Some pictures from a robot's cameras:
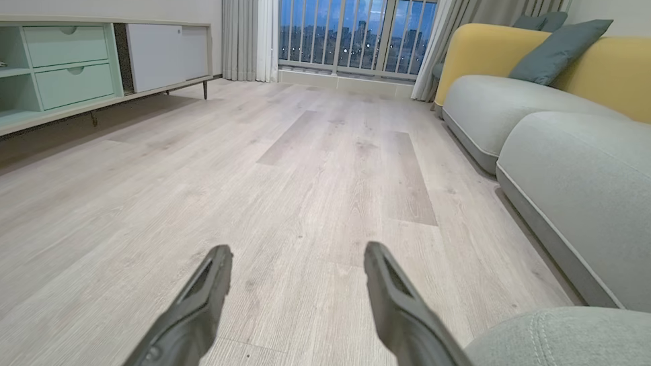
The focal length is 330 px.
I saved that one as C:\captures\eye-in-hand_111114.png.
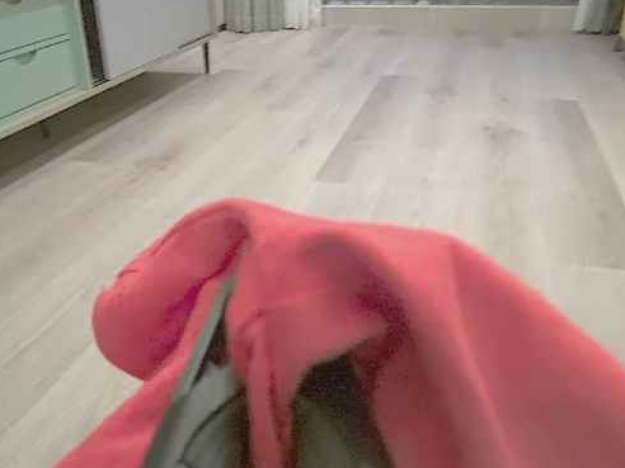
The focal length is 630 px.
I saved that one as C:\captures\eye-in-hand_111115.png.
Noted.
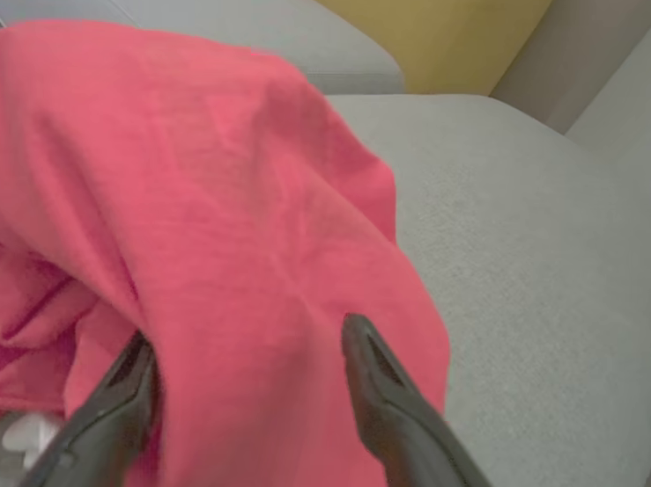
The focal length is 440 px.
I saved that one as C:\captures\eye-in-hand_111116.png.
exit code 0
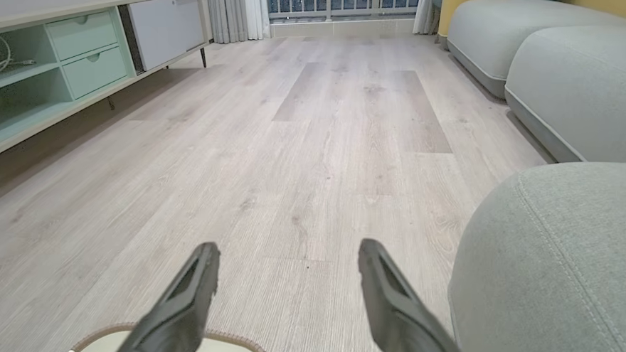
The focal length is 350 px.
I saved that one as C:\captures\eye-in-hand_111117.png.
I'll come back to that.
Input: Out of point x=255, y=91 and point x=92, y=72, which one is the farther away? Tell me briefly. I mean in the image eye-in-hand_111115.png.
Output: Point x=255, y=91 is deeper.
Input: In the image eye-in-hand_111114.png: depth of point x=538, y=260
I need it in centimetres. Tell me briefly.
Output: Around 104 centimeters.
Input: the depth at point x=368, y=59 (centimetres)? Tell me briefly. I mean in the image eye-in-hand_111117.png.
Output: Estimated at 279 centimeters.
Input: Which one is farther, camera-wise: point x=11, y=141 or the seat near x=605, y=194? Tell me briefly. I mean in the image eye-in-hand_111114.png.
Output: Point x=11, y=141, it's more distant.
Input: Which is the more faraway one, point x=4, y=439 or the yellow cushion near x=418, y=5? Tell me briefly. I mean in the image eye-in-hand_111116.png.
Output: The more distant is the yellow cushion near x=418, y=5.
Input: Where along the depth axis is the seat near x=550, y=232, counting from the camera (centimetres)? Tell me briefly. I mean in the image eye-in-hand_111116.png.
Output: Looks like 54 centimeters.
